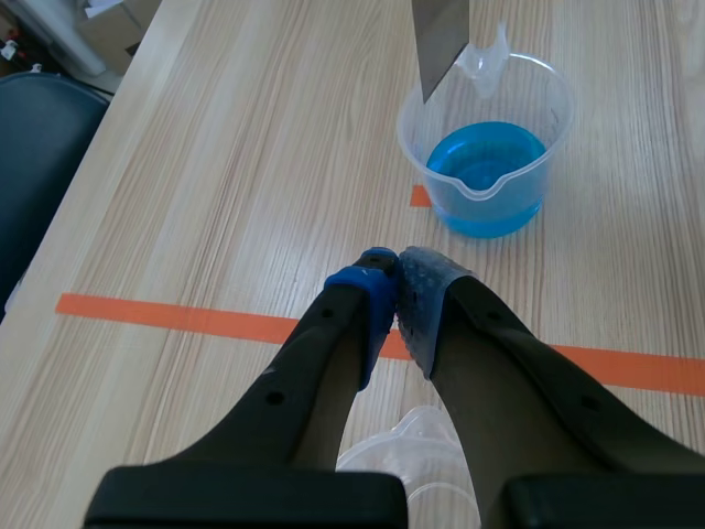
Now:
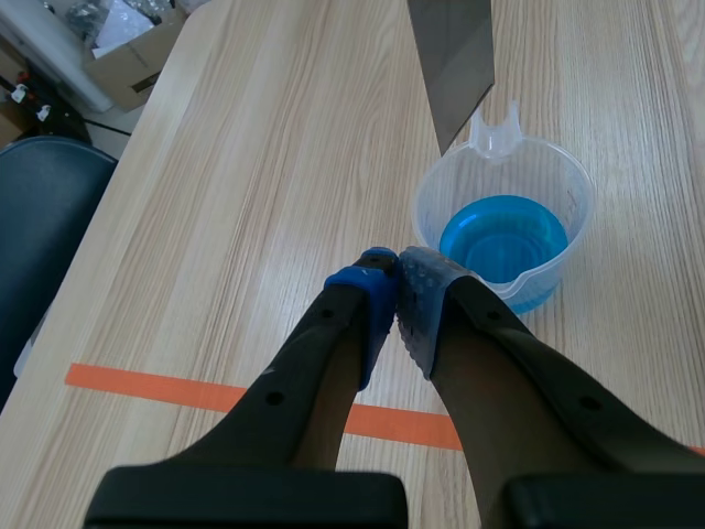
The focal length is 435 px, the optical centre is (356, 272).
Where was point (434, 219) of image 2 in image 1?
[421, 141]
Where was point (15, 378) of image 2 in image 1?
[5, 313]
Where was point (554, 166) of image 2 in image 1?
[538, 83]
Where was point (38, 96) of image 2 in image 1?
[28, 55]
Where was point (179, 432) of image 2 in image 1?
[167, 352]
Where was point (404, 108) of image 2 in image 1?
[398, 48]
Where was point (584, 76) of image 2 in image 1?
[577, 15]
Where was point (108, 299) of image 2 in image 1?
[99, 232]
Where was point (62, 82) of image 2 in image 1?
[53, 42]
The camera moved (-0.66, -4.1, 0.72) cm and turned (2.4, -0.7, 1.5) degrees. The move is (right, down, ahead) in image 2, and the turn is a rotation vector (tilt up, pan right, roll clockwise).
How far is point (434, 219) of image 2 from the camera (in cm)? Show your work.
In image 1: (421, 141)
Lens distortion: small
With the camera's turn undone = (421, 141) rotated by (-2.4, 0.7, -1.5) degrees = (422, 159)
Parallax in y = 159 - 219 = -60 px
Pixels from centre = 159 - 272 = -113 px
Depth = (focal length · move down - pixels from centre · move ahead) / parallax = (435 · (-4.1) - (-113) · 0.72) / (-60) = (-1783.5 - (-81.36)) / (-60) = -1702.14 / (-60) = 28.4 cm
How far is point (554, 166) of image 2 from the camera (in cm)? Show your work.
In image 1: (538, 83)
Lens distortion: small
With the camera's turn undone = (538, 83) rotated by (-2.4, 0.7, -1.5) degrees = (536, 99)
Parallax in y = 99 - 166 = -67 px
Pixels from centre = 99 - 272 = -173 px
Depth = (focal length · move down - pixels from centre · move ahead) / parallax = (435 · (-4.1) - (-173) · 0.72) / (-67) = (-1783.5 - (-124.56)) / (-67) = -1658.94 / (-67) = 24.8 cm
